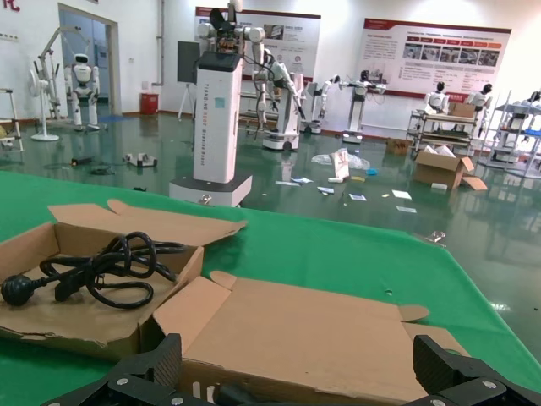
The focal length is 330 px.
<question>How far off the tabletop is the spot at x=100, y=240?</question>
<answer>It's 3.2 cm up.</answer>
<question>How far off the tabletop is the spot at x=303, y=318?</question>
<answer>It's 2.2 cm up.</answer>
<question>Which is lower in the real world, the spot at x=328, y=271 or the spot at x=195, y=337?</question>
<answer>It's the spot at x=328, y=271.</answer>
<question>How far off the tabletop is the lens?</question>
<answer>The camera is at 28.6 cm.</answer>
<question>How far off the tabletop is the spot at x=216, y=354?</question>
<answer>Its height is 4.7 cm.</answer>
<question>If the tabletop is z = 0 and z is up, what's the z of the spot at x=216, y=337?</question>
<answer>Its height is 4.1 cm.</answer>
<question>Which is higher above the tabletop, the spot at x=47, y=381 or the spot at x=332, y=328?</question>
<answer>The spot at x=332, y=328 is higher.</answer>
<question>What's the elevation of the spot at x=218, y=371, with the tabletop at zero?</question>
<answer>It's 5.2 cm up.</answer>
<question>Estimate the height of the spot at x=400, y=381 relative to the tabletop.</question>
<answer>It's 3.9 cm up.</answer>
